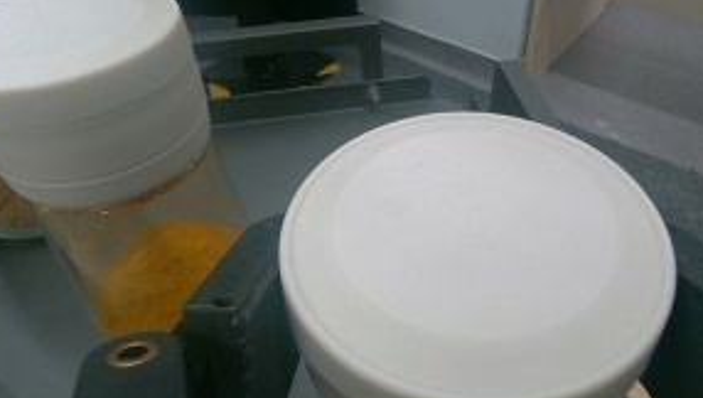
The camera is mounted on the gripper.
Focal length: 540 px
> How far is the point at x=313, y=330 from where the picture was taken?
6.9 centimeters
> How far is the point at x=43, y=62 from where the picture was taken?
13.6 centimeters
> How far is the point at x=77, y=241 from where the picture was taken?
16.5 centimeters
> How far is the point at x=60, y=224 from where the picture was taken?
16.2 centimeters
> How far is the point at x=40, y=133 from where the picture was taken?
13.6 centimeters
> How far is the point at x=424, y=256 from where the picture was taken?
7.5 centimeters
